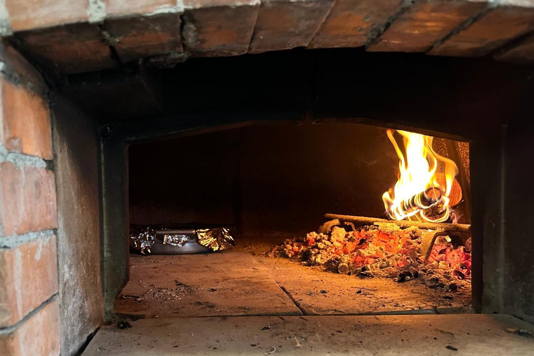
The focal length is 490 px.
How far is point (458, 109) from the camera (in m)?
0.688
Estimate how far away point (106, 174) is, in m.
0.709
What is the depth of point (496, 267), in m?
0.701
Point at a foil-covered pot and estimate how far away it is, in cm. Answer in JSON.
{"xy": [179, 240], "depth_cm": 131.3}
